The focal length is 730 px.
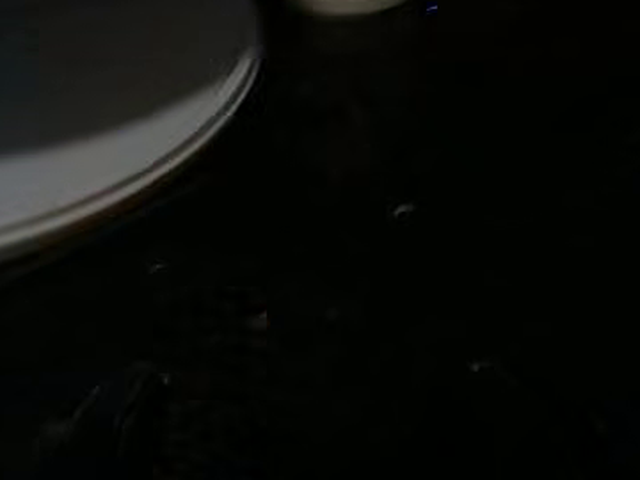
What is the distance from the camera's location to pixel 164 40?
0.919 feet

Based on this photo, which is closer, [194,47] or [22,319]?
[22,319]

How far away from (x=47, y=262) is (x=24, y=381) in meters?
0.045

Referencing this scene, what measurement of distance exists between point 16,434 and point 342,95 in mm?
172

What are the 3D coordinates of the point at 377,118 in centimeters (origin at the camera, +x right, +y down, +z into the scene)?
(2.1, -4.6, 27.3)

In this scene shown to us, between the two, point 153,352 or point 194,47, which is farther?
point 194,47

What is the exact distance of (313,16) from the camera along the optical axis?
0.323m

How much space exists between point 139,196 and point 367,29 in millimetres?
136

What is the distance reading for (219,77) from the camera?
0.264m

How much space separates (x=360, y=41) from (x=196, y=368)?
0.559 ft

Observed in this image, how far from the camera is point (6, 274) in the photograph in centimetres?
22.2

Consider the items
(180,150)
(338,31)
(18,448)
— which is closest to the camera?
(18,448)

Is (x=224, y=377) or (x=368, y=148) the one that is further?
(x=368, y=148)

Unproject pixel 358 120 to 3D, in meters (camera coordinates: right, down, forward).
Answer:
(0.014, -0.045, 0.272)

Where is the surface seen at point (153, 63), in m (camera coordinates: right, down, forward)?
(-0.064, -0.067, 0.271)

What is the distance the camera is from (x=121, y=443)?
0.082 metres

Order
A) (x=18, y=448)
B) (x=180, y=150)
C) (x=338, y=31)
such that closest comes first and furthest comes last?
(x=18, y=448) → (x=180, y=150) → (x=338, y=31)

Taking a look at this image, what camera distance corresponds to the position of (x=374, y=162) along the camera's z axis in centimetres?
25.5

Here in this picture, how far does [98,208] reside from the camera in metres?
0.225

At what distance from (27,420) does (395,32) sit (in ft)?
0.710

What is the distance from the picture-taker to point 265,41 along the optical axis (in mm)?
309

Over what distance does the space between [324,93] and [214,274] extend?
99 millimetres

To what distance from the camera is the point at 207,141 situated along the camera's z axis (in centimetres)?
24.7
